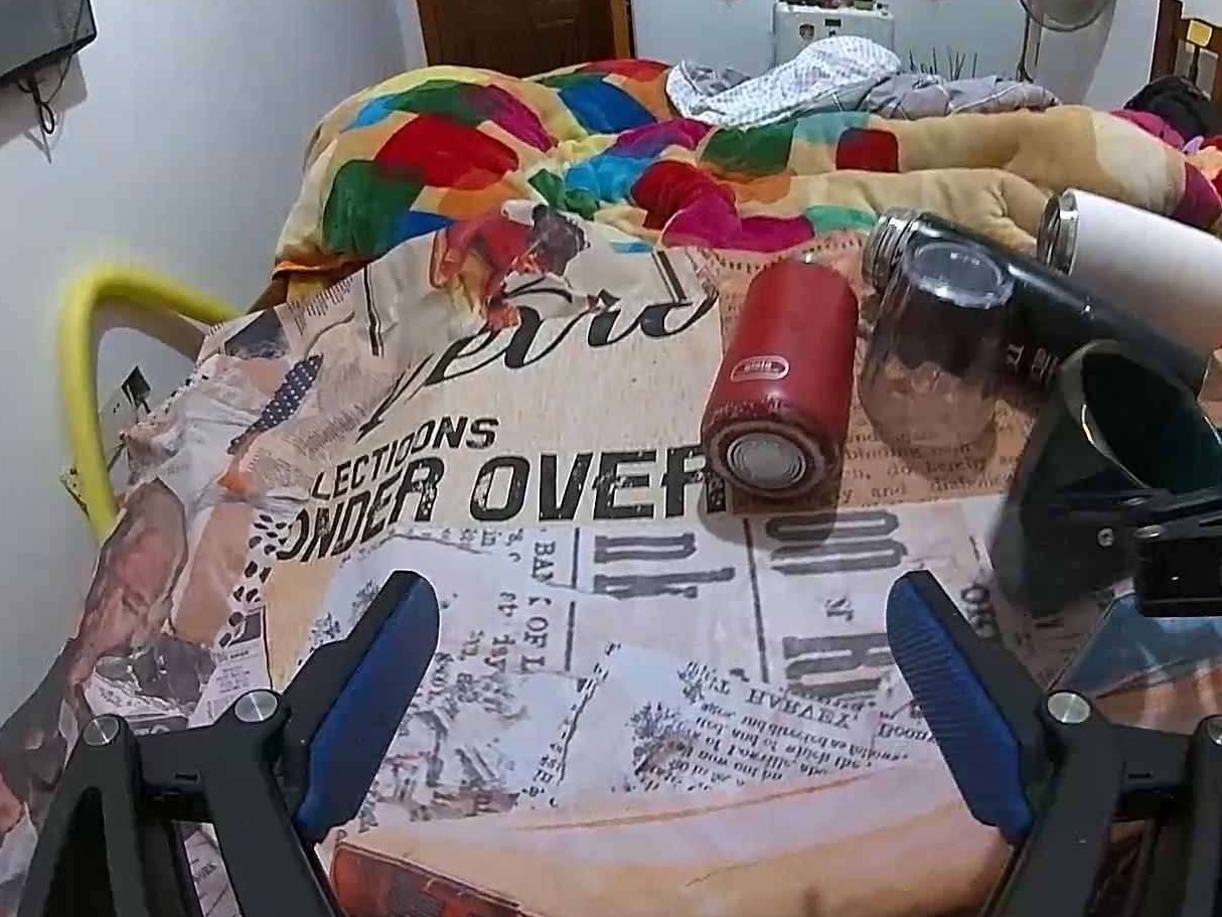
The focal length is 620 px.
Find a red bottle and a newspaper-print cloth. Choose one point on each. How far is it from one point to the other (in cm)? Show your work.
Red bottle: pixel (775, 420), depth ≈ 22.8 cm
Newspaper-print cloth: pixel (663, 805), depth ≈ 17.8 cm
Difference across the image ≈ 13.5 cm
Depth difference = 22.8 - 17.8 = 5.0 cm
Distance = √(difference across the image² + depth difference²) = √(13.5² + 5.0²) = 14.4 cm
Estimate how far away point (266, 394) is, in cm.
49.4
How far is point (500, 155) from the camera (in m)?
0.68
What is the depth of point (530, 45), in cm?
229.0
